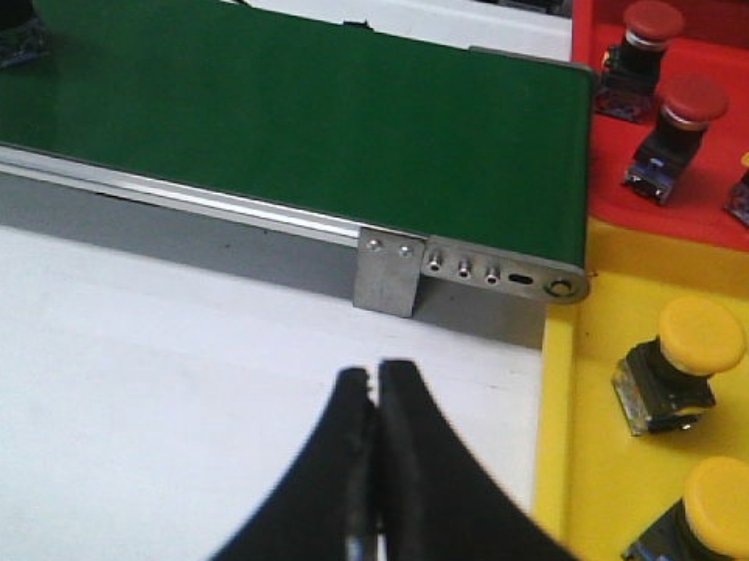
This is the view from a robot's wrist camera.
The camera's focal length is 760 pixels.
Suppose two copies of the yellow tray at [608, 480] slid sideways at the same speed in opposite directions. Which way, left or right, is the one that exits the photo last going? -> Left.
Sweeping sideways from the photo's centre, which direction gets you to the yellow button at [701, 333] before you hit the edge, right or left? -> Right.
